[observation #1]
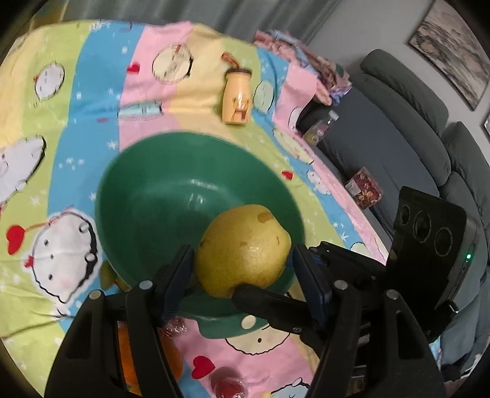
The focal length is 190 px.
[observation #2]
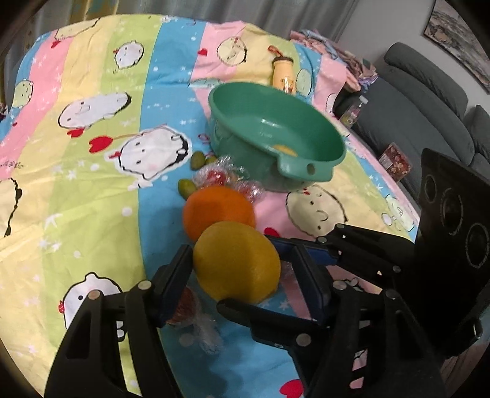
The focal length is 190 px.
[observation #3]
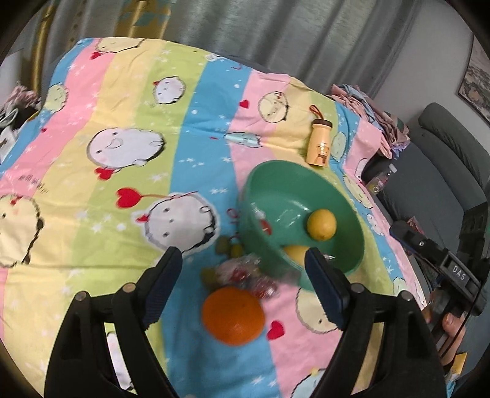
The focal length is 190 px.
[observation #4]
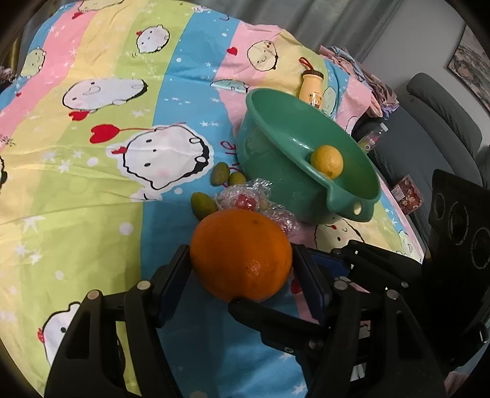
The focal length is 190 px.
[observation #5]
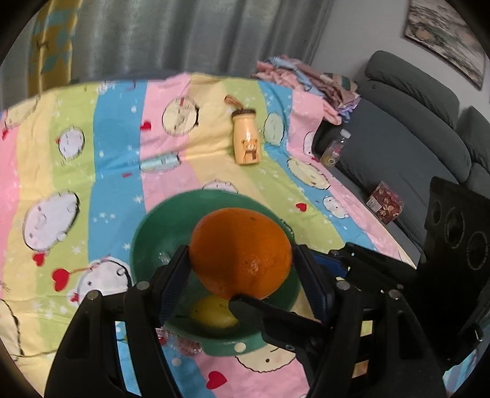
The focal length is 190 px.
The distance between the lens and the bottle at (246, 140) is forty-four centimetres.
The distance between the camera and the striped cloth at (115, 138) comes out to thirty-three centimetres.
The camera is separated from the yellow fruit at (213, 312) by seventeen centimetres.
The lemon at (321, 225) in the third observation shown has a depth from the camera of twenty-nine centimetres.
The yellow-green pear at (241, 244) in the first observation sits ten centimetres from the camera.
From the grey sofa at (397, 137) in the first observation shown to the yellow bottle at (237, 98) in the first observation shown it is sixty-nine centimetres.
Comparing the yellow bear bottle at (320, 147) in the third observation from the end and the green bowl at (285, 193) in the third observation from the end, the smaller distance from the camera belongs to the green bowl.
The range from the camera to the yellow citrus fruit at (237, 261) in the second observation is ten centimetres.
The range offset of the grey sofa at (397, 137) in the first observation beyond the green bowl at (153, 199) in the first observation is thirty-six centimetres.
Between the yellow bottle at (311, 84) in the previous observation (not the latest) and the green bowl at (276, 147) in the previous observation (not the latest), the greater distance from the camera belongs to the yellow bottle.
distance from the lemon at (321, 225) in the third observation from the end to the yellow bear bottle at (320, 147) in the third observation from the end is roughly twenty-nine centimetres
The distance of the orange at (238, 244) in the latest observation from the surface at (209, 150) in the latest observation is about forty-three centimetres.
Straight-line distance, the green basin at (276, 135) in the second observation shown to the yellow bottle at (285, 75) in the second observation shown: twenty-seven centimetres.
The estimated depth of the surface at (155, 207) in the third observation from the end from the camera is twenty-five centimetres.
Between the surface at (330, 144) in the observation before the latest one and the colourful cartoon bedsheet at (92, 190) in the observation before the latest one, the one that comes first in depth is the colourful cartoon bedsheet at (92, 190) in the observation before the latest one.
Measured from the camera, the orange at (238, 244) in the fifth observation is nine centimetres away.
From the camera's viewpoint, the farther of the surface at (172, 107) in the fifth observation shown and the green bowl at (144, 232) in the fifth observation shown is the surface at (172, 107) in the fifth observation shown.
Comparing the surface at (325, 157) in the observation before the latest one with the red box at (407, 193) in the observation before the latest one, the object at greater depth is the red box at (407, 193) in the observation before the latest one.
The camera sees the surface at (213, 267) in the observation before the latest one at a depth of nine centimetres.
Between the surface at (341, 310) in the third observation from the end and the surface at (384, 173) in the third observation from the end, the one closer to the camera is the surface at (341, 310) in the third observation from the end.
